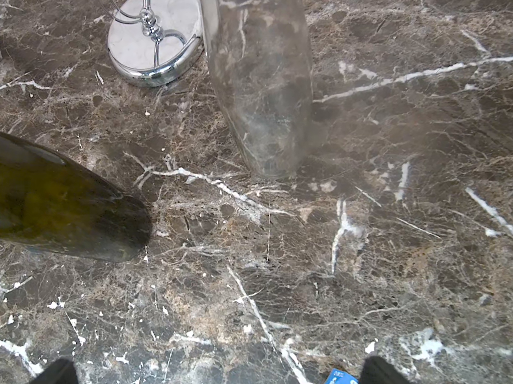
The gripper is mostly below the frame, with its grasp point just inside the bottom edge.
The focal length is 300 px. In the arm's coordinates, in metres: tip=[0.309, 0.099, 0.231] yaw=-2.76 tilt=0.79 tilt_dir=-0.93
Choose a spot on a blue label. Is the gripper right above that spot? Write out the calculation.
Blue label: at (342, 382)
Going straight down, the gripper lands at: (277, 324)
Error right in the picture ≈ 0.055 m
Error up in the picture ≈ -0.045 m
Picture right, in the arm's axes = (cos(yaw), sin(yaw)) = (cos(-2.76), sin(-2.76)) = (-0.928, -0.372)
Picture up, in the arm's axes = (-sin(yaw), cos(yaw)) = (0.372, -0.928)
Move = error right × picture right + error up × picture up = 0.055 × (-0.928, -0.372) + (-0.045) × (0.372, -0.928) = (-0.068, 0.021) m
New position = tip + move = (0.309, 0.099) + (-0.068, 0.021) = (0.241, 0.120) m
Distance to move = √((-0.068)² + 0.021²) = 0.071 m
Lined up (within 0.02 m)? 0.071 ≥ 0.02, so no
